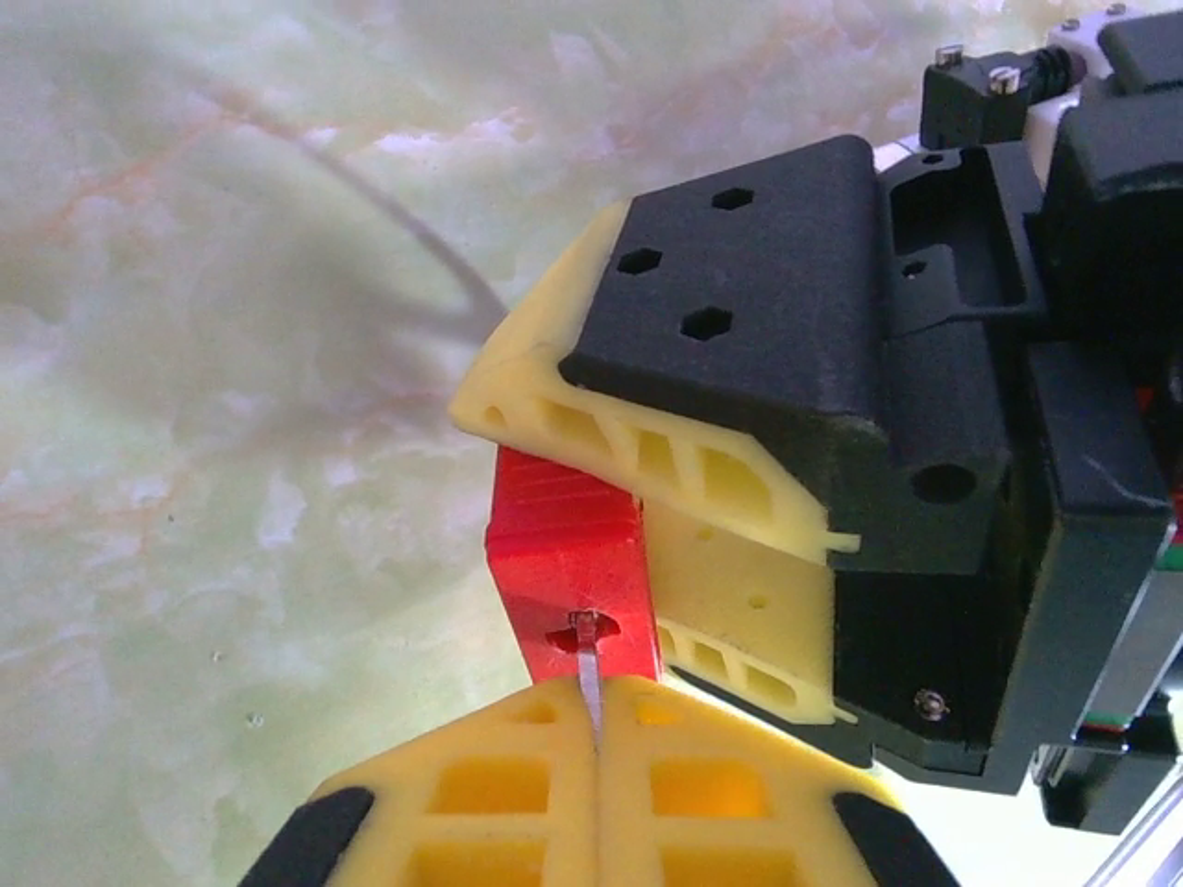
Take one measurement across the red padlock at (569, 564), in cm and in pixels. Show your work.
True size ≈ 2.0 cm
Edge pixels: (493, 574), (643, 555)
Size in the image = sqrt((643 - 493)^2 + (574 - 555)^2) = 151 px
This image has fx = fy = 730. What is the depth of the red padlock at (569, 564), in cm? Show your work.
Depth = focal length * true size / size in the image = 730 * 2.0 / 151 = 9.7 cm
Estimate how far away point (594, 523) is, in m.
0.10
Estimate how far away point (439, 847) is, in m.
0.06
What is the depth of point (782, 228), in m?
0.09
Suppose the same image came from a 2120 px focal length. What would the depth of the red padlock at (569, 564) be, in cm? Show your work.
Depth = focal length * true size / size in the image = 2120 * 2.0 / 151 = 28.1 cm
